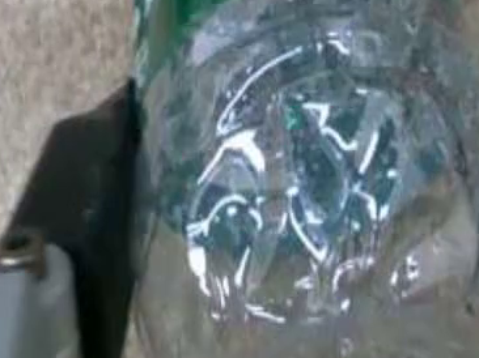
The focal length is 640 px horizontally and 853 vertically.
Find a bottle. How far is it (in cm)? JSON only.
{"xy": [325, 231], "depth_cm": 8.6}
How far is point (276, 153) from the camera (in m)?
0.089
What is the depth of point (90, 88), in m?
0.153
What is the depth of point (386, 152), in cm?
8.8
